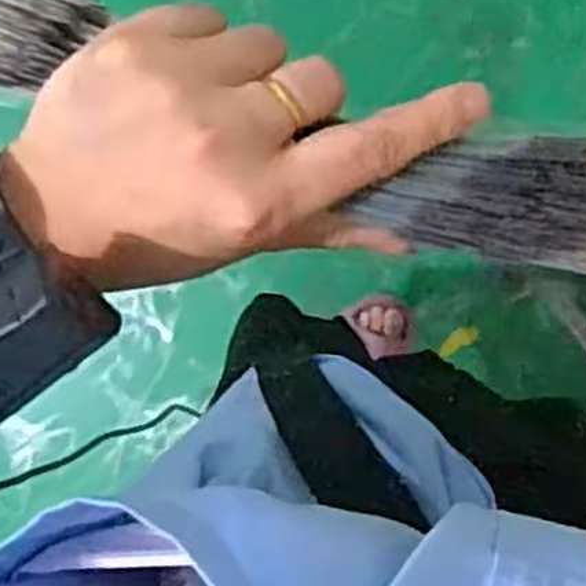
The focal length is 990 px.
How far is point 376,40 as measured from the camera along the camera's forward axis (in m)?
1.369

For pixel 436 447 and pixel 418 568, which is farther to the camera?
pixel 436 447

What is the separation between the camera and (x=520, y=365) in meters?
1.294

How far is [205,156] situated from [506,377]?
106.6 centimetres

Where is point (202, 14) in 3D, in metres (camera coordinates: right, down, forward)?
(-0.027, -0.084, 0.312)

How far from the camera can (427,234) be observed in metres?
0.304

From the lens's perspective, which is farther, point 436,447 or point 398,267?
point 398,267

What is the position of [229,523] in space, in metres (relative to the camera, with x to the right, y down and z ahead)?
(-0.017, 0.060, 0.256)

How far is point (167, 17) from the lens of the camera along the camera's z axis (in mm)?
304

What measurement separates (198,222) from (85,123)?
0.046 m

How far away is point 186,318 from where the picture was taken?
1.357 meters

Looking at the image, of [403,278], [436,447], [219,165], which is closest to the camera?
[219,165]

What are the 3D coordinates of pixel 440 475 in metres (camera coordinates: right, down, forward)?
(0.059, 0.073, 0.387)

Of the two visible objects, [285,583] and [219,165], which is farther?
[219,165]

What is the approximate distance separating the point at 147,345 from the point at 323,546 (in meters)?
1.123

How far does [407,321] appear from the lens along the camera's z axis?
4.347 feet

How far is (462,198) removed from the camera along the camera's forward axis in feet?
1.001

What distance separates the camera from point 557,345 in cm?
128.2

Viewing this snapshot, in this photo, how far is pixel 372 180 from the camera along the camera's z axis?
30.4 cm

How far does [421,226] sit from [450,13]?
3.647 ft

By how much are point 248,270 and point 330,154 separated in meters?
1.091

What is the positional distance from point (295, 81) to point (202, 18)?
0.034 metres

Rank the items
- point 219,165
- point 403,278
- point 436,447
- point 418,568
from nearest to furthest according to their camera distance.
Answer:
1. point 418,568
2. point 219,165
3. point 436,447
4. point 403,278
